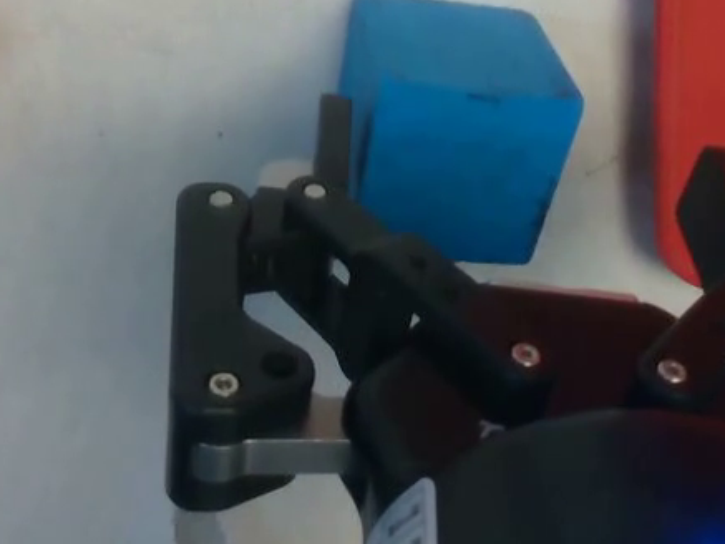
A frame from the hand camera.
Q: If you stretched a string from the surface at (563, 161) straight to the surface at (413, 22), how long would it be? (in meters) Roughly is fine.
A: Approx. 0.05m
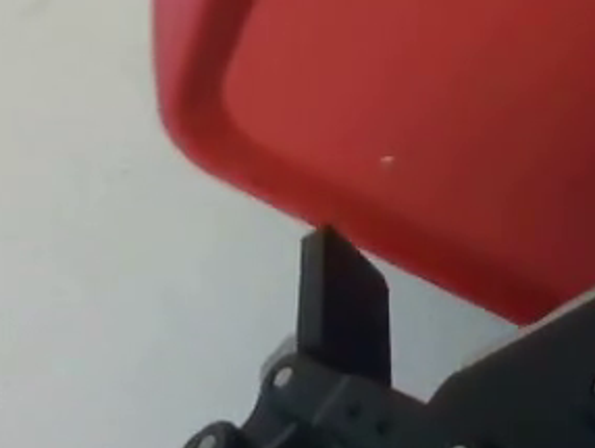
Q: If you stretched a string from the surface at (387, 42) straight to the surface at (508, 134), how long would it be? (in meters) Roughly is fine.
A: Approx. 0.05m
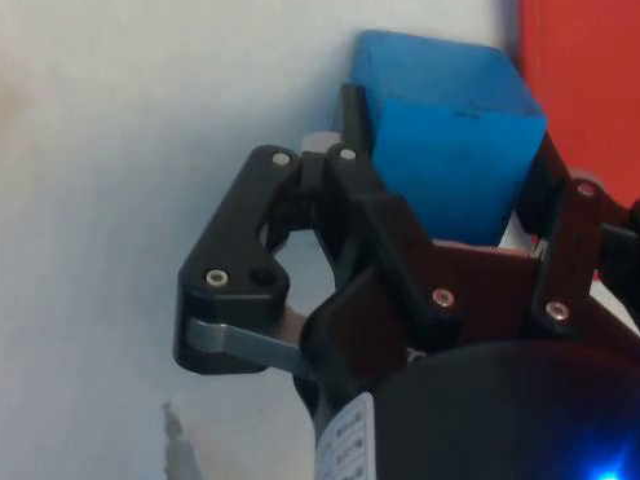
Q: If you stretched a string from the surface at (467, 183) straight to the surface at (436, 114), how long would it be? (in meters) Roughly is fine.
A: Approx. 0.02m
